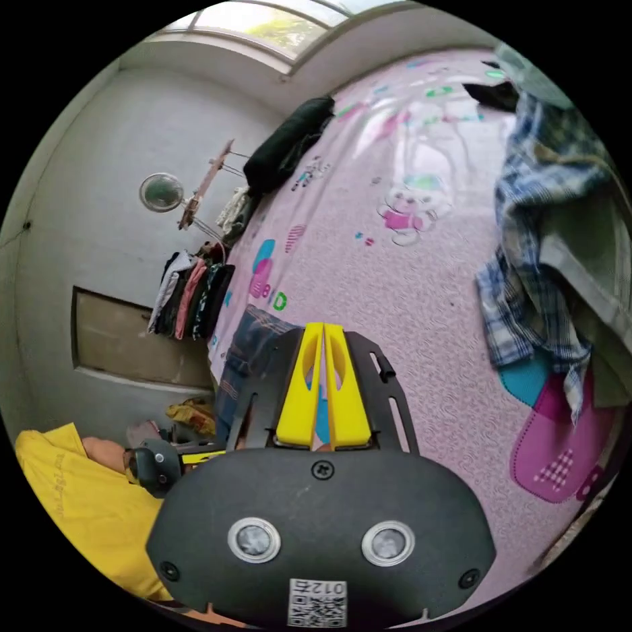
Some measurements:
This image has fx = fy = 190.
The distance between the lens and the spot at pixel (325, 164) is 19.2 in.
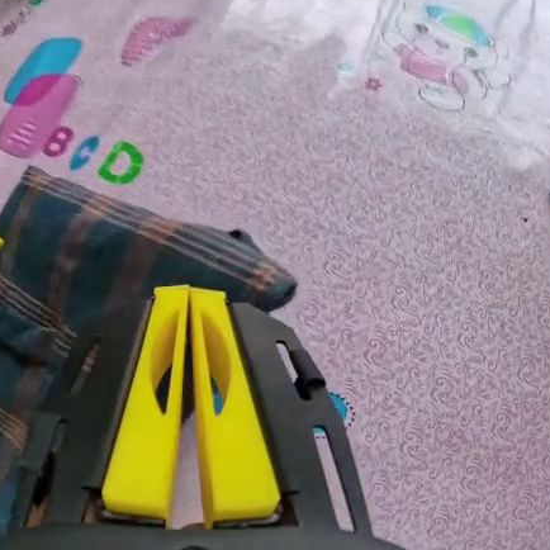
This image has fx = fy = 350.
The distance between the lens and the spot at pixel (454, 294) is 9.2 in.
